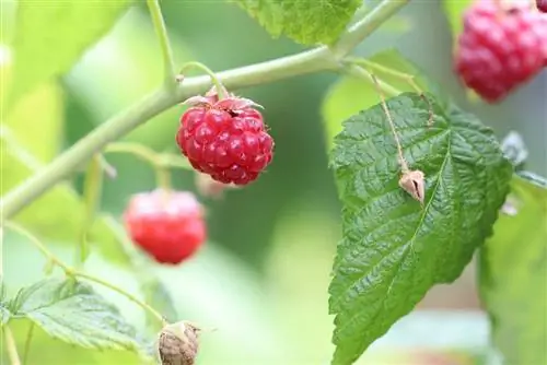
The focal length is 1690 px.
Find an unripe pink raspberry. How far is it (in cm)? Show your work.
Pixel: (166, 224)
Edge pixels: (127, 208), (204, 240)
Size in pixels = sqrt((204 - 127)**2 + (240 - 208)**2) = 83 px
True size ~ 1.9 cm
Distance = focal length * true size / size in pixels = 1690 * 1.9 / 83 = 38.7 cm
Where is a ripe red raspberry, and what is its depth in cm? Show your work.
Pixel: (225, 138)
Edge pixels: (185, 103), (263, 169)
Size in pixels = sqrt((263 - 185)**2 + (169 - 103)**2) = 102 px
True size ~ 1.8 cm
Distance = focal length * true size / size in pixels = 1690 * 1.8 / 102 = 29.8 cm
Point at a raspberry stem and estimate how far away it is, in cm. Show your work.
Pixel: (80, 273)
Edge pixels: (3, 224), (164, 320)
Size in pixels = sqrt((164 - 3)**2 + (320 - 224)**2) = 187 px
True size ~ 3.4 cm
Distance = focal length * true size / size in pixels = 1690 * 3.4 / 187 = 30.7 cm
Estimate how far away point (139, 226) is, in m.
0.39
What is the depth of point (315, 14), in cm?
29.5
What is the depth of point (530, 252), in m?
0.35
